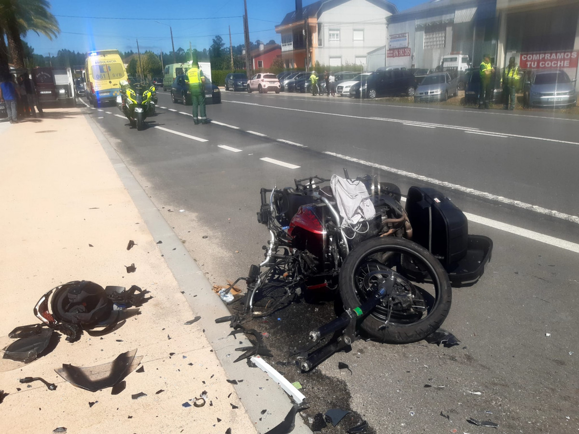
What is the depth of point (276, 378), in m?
2.97
